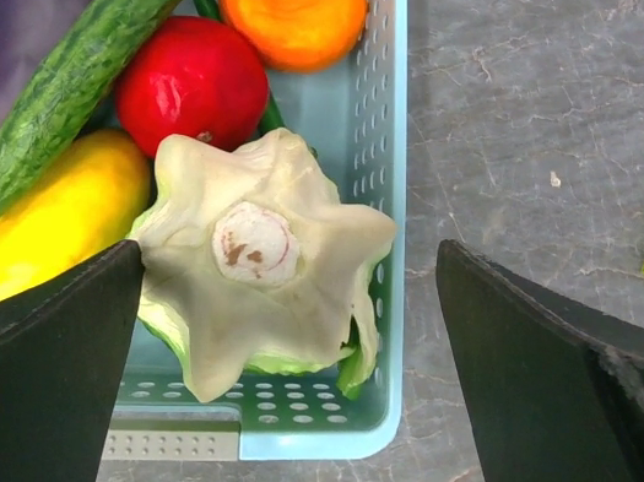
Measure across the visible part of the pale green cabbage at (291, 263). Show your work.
Actual span ≈ 6.7 cm
Opposite edges: (145, 268), (381, 260)
Apparent span = √((381 - 145)² + (268 - 260)²) = 236 px
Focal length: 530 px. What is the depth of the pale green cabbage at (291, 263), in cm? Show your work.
Distance = focal length × actual span / apparent span = 530 × 6.7 / 236 = 15.0 cm
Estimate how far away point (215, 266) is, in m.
0.14
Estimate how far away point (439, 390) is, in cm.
30.0
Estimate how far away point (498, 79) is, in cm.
33.1
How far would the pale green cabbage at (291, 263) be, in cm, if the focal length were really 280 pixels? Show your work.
Distance = focal length × actual span / apparent span = 280 × 6.7 / 236 = 7.9 cm
